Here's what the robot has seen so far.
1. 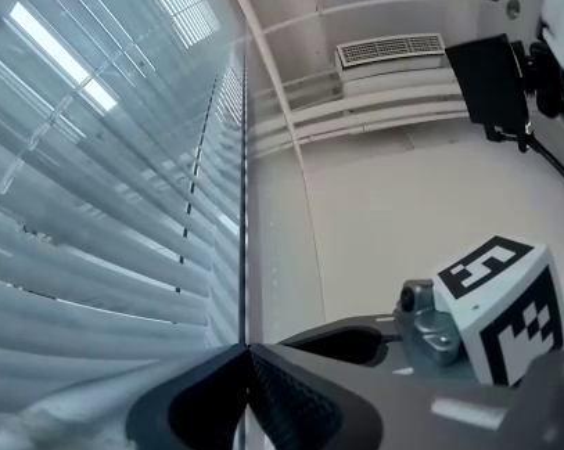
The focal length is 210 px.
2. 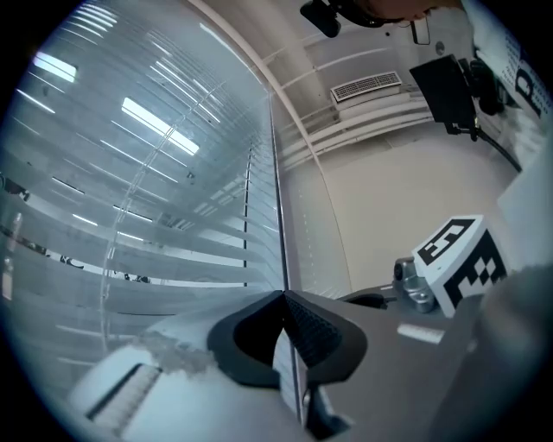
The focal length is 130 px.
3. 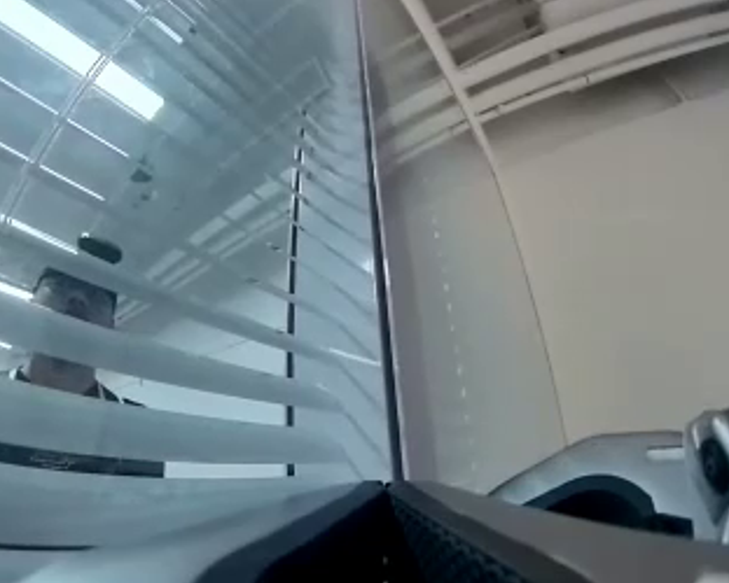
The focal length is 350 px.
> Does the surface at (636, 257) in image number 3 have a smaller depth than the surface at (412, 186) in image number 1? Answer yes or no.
yes
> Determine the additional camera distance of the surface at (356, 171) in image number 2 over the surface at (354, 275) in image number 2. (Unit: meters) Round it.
0.3 m
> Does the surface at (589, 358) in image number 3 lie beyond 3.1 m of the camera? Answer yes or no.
no
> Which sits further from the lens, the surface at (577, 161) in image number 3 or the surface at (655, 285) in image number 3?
the surface at (577, 161) in image number 3
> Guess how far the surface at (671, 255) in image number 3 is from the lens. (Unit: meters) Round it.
1.3 m
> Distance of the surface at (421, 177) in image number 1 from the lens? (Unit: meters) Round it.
1.9 m
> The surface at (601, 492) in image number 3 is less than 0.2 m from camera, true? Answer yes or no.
yes
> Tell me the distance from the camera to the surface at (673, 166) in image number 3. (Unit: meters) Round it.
1.4 m
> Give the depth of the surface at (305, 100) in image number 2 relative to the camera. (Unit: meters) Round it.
1.6 m
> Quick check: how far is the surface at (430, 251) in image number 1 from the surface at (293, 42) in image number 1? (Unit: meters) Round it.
2.3 m
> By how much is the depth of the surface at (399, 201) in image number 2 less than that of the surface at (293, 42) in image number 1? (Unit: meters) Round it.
0.4 m
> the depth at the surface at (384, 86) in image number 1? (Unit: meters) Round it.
1.7 m
